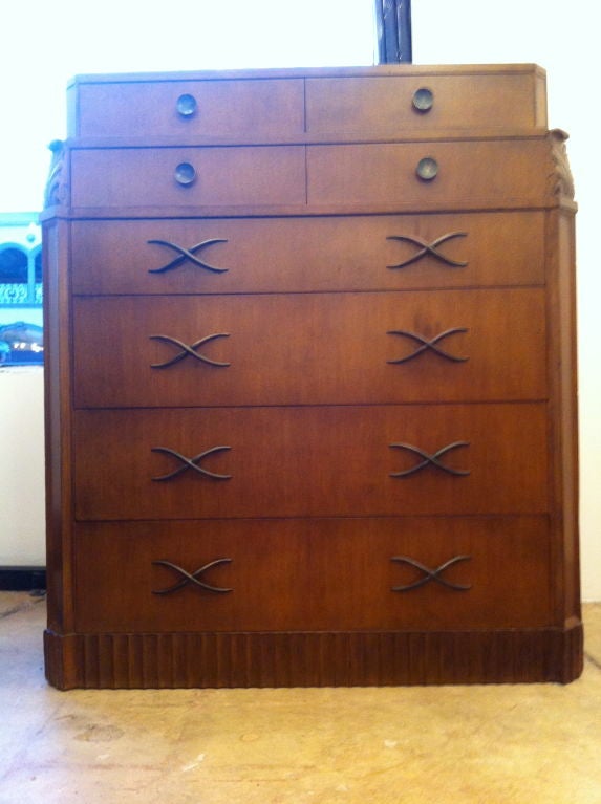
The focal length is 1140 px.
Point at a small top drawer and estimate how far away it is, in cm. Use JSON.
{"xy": [433, 173], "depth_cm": 221.7}
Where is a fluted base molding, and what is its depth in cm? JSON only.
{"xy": [313, 660], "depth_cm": 223.2}
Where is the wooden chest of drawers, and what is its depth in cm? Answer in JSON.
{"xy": [312, 379], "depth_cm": 222.0}
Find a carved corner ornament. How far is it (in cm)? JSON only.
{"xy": [560, 166], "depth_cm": 221.9}
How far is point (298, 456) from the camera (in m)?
2.221
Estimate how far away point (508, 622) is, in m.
2.233
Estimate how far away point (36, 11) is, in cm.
294.5
